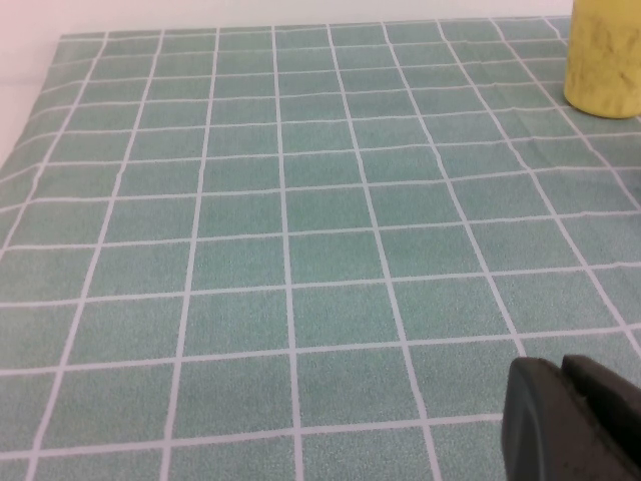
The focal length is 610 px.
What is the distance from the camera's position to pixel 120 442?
237 millimetres

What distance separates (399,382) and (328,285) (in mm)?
68

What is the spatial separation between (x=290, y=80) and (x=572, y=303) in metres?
0.285

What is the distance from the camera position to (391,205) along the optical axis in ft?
1.168

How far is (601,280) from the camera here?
0.306 meters

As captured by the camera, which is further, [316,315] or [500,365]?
[316,315]

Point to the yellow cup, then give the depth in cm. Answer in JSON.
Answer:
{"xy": [603, 60], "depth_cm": 39.0}

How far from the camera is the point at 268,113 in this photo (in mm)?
441

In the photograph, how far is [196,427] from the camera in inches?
9.49

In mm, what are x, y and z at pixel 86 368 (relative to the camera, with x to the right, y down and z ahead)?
(-102, 52, 265)

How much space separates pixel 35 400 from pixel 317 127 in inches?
9.99

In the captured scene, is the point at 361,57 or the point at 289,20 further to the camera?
the point at 289,20

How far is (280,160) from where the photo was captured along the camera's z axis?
39.4 centimetres

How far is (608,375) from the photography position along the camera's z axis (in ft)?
0.340

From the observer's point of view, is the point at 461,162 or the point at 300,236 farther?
the point at 461,162

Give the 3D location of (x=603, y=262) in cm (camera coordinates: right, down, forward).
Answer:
(14.5, 0.8, 31.7)

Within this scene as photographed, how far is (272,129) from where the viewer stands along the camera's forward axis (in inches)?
16.69

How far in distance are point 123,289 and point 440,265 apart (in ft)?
0.527
